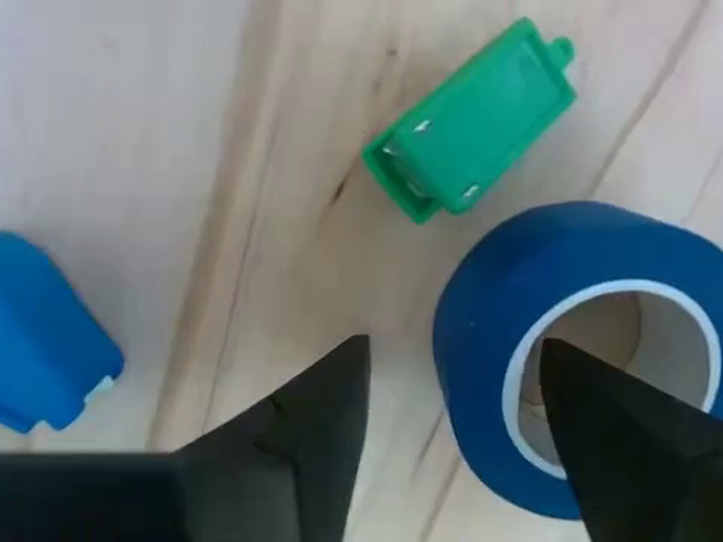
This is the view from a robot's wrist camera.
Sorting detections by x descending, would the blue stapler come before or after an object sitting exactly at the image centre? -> after
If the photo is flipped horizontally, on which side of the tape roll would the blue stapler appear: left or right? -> right
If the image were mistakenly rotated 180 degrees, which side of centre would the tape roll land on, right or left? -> left
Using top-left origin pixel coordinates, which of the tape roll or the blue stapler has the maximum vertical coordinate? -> the blue stapler
